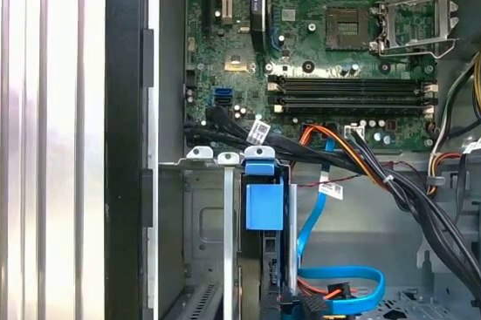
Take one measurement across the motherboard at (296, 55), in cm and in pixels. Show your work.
Real size ≈ 24.3 cm
Endpoints: (187, 53), (434, 59)
Size in the image = √((434 - 187)² + (59 - 53)²) = 247 px
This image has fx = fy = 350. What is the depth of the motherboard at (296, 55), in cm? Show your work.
Depth = focal length · real size / size in the image = 350 · 24.3 / 247 = 34.4 cm
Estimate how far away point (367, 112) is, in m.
0.328
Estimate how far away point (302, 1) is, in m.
0.339
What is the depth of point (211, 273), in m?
0.354
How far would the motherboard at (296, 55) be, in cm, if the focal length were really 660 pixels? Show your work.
Depth = focal length · real size / size in the image = 660 · 24.3 / 247 = 64.9 cm
